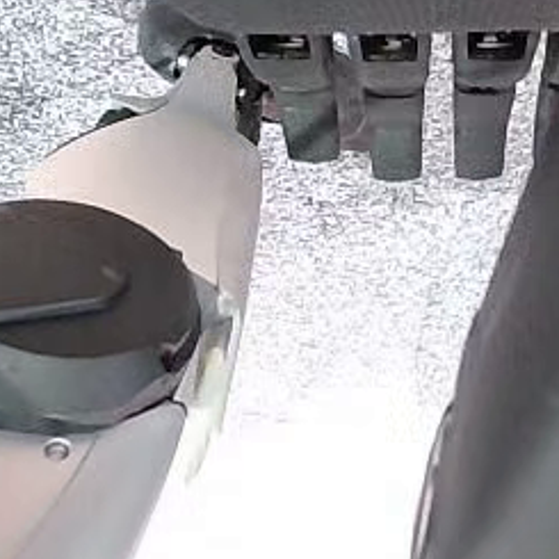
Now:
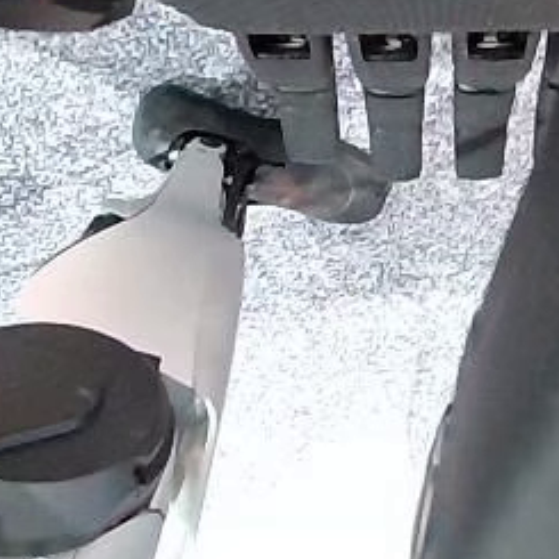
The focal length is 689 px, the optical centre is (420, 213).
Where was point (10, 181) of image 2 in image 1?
[6, 91]
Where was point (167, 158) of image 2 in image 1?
[176, 64]
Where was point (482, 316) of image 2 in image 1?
on the gripper
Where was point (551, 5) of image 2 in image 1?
on the gripper
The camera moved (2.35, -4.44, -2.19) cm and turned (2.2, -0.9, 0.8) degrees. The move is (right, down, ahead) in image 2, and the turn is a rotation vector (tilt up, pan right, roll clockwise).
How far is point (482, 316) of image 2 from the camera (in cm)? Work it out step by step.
In image 1: it moves with the camera, so can't triangulate
Estimated depth ~ 6.4 cm
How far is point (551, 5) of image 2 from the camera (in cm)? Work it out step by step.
In image 1: it moves with the camera, so can't triangulate
Estimated depth ~ 7.2 cm
